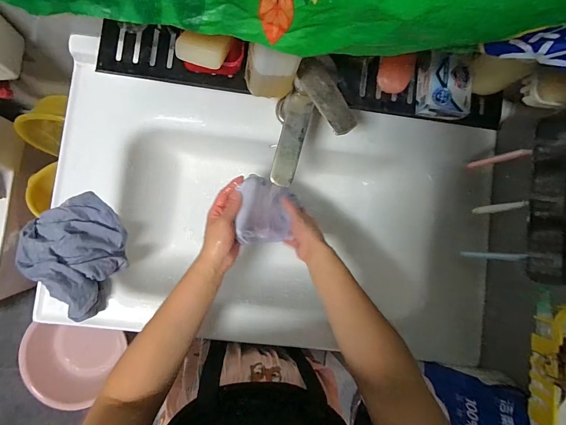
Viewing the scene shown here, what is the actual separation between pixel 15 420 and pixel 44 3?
1.58 m

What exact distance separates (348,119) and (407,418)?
0.36 meters

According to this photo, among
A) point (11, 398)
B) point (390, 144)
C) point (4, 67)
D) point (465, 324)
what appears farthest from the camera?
point (11, 398)

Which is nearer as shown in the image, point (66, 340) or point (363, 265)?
point (363, 265)

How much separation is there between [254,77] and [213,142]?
1.083ft

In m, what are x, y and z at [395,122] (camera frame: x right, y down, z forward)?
(0.230, -0.186, 0.700)

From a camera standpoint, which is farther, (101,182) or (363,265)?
(363,265)

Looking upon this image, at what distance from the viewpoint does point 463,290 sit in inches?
25.57

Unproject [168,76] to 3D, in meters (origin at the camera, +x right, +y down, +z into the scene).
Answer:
(-0.163, -0.192, 0.436)

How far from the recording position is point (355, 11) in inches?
8.75

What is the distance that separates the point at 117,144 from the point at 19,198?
56.2 cm

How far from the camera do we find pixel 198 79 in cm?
45.0

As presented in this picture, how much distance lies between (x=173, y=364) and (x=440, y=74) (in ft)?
1.73

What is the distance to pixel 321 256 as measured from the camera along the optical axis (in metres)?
0.51

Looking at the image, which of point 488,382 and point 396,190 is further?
point 396,190

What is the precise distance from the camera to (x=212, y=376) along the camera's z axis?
0.49 metres

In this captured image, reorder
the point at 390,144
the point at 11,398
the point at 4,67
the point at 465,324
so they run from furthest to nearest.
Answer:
the point at 11,398 > the point at 390,144 > the point at 465,324 > the point at 4,67

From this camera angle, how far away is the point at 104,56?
42.3cm

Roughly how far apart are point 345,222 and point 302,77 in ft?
1.39

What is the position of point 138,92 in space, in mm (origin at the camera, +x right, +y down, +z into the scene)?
(-294, -243, 622)

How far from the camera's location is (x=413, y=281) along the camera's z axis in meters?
0.67

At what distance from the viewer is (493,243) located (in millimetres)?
648

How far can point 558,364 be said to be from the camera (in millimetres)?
387
